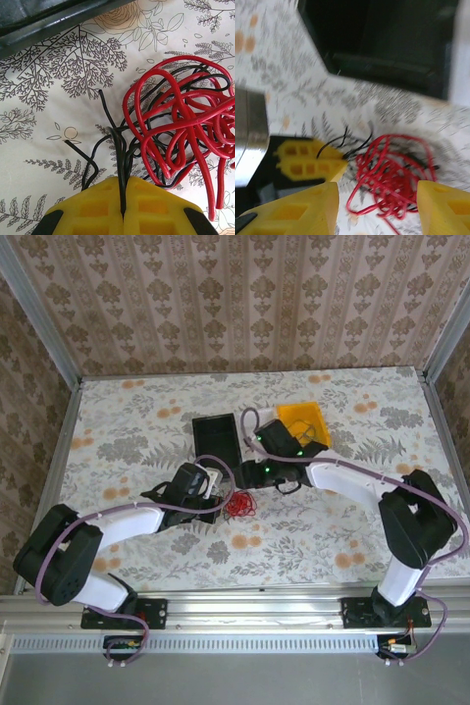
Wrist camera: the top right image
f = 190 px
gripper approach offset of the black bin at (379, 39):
14.4 centimetres.
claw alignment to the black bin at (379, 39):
Right by 0.4 centimetres and up by 6.1 centimetres.
